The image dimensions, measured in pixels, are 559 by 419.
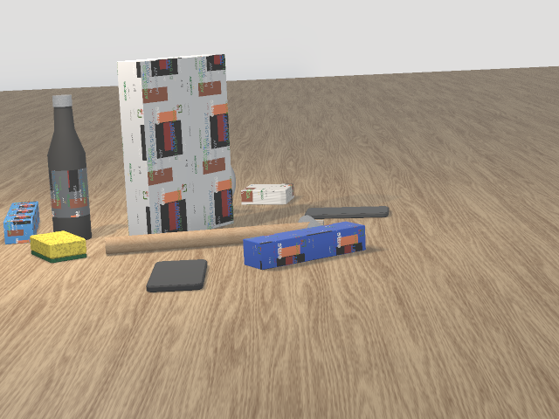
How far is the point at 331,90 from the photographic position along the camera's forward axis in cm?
506.7

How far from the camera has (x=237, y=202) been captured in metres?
2.075

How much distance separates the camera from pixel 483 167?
93.89 inches

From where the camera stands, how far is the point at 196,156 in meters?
1.775

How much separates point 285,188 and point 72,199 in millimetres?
447

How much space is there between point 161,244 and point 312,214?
0.317m

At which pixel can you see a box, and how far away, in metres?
(21, 223), 1.763 metres

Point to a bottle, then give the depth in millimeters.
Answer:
(68, 174), 1740 millimeters

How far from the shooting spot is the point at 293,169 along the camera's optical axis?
2480 millimetres

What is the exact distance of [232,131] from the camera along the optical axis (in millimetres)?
3400

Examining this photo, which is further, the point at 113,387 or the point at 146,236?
the point at 146,236

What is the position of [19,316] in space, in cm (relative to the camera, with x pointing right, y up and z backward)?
(-30.9, -12.7, -131.8)

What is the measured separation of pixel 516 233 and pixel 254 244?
42.3 cm

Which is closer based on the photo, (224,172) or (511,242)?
(511,242)

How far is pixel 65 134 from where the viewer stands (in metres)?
1.741

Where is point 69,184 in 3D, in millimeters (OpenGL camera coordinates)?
(-331, 39, -1743)

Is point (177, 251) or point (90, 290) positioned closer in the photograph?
point (90, 290)

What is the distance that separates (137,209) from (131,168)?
63mm

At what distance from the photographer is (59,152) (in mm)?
1736
